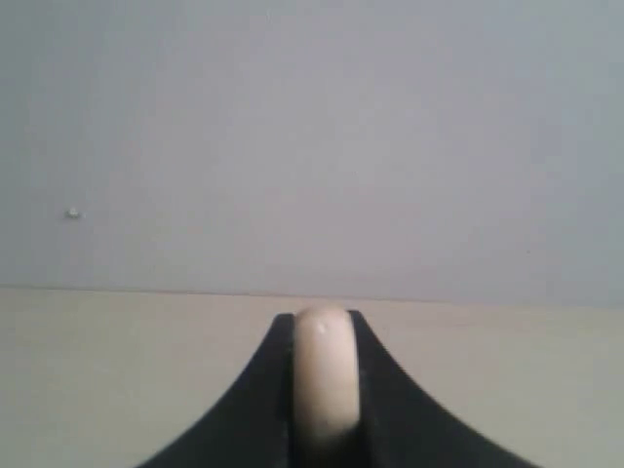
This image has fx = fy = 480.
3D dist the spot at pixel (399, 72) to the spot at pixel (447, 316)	29 cm.
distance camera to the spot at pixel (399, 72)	45 cm.
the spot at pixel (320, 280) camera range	60 cm.
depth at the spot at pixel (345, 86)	46 cm.
